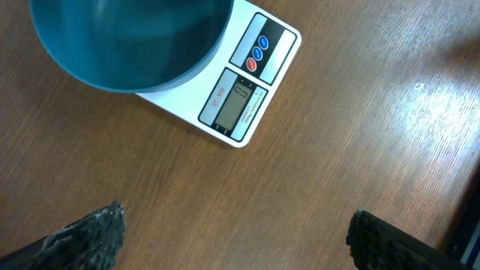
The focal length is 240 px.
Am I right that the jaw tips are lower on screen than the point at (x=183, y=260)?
No
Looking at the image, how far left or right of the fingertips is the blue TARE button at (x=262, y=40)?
Right: 0.025 m
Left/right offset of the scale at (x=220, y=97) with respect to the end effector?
Left: 0.022 m
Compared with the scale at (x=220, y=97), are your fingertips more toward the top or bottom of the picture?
Bottom
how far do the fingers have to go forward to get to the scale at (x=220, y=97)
0.193 m
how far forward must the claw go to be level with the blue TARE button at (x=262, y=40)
0.226 m
